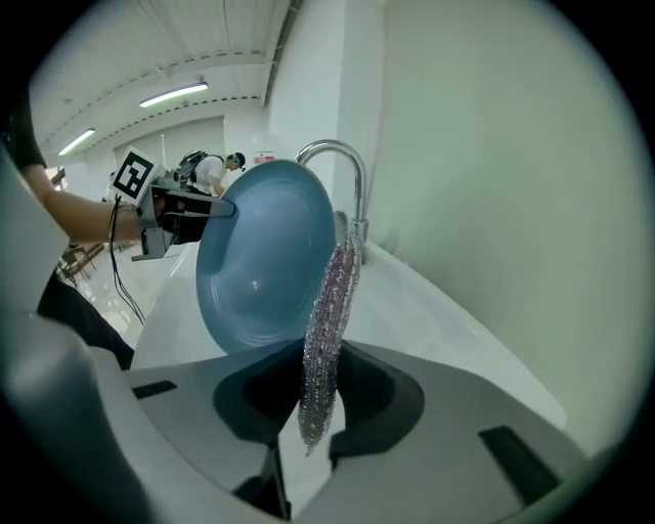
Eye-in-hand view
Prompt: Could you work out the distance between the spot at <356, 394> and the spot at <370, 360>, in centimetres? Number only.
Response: 2.7

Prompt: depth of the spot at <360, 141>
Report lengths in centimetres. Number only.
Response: 46.0

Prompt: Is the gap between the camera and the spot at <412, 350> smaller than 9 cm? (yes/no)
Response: no

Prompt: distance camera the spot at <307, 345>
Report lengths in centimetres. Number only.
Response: 8.7

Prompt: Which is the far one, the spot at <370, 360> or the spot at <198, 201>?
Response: spot at <198, 201>

